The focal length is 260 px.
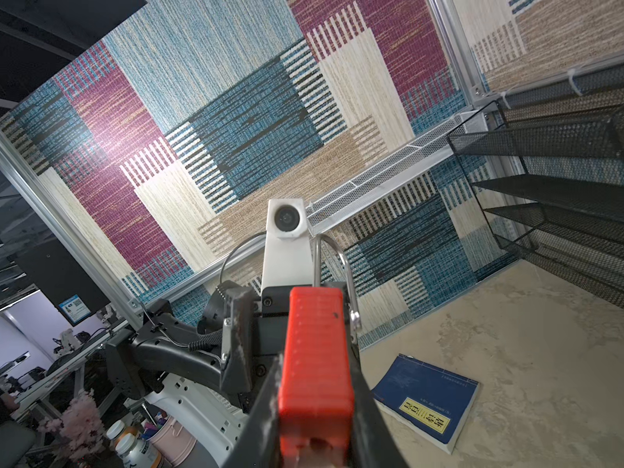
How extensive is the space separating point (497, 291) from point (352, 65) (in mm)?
620

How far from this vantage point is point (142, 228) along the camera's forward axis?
0.69 m

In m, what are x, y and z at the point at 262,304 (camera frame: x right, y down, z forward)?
(-0.040, 0.053, 0.213)

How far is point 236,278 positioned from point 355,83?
1.845ft

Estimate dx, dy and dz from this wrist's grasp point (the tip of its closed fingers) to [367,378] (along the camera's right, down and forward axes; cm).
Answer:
(13.7, 27.9, 55.0)

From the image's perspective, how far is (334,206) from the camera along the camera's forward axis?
0.64 m

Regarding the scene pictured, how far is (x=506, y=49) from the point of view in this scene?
504 millimetres

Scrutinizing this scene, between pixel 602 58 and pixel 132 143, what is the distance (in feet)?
2.89

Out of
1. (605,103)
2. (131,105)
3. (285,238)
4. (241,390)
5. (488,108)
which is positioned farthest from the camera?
(131,105)

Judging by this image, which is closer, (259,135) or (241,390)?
(241,390)

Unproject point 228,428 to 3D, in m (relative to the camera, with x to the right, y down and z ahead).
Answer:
(-0.141, 0.307, 0.449)

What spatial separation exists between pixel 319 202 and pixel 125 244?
1.701 ft

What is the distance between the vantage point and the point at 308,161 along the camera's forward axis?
663 mm

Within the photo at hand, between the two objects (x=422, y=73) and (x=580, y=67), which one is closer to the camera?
(x=580, y=67)

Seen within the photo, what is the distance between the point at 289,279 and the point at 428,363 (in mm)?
510

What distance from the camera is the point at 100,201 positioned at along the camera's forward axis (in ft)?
2.18

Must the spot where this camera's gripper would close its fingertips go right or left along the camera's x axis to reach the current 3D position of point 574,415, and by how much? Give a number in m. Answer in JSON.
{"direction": "right", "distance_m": 0.386}

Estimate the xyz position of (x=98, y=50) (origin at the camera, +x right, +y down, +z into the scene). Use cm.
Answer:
(-47.3, -38.2, 58.3)

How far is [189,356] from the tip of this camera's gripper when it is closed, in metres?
0.32

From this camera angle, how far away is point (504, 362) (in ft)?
1.64

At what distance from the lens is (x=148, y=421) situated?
77.4cm

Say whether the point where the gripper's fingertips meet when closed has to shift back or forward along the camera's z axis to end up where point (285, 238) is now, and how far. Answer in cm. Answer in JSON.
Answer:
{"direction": "forward", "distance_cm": 14.1}

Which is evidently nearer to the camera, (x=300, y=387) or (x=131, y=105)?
(x=300, y=387)

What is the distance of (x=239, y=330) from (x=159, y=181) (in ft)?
2.06

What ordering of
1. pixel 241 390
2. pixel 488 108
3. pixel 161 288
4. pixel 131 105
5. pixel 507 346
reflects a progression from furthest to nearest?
pixel 161 288 > pixel 131 105 > pixel 488 108 > pixel 507 346 > pixel 241 390

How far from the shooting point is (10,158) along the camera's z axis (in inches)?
24.44

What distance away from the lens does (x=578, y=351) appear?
0.45m
